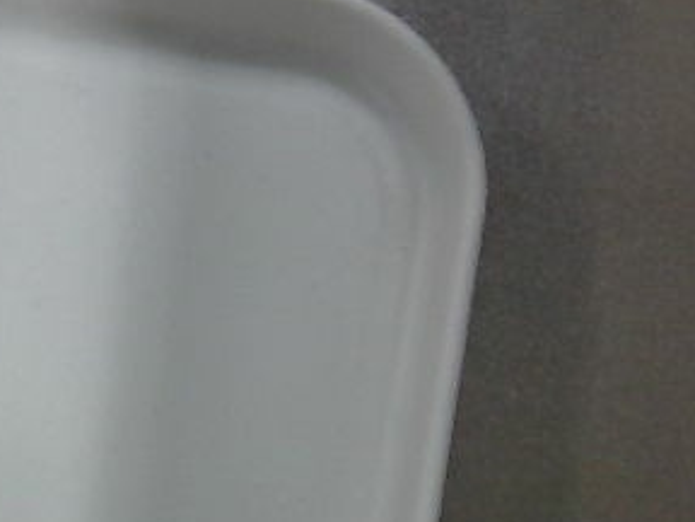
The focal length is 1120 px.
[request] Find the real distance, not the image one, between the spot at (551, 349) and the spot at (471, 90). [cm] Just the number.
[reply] 4.6
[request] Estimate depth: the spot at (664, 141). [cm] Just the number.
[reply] 19.0
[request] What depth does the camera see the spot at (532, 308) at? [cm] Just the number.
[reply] 18.0
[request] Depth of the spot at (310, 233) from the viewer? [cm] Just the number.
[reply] 18.3
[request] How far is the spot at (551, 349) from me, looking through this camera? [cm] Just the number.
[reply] 17.7
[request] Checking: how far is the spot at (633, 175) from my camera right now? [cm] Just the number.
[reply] 18.8
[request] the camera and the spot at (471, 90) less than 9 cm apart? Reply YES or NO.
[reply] NO
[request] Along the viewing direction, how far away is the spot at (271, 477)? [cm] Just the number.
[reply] 16.9
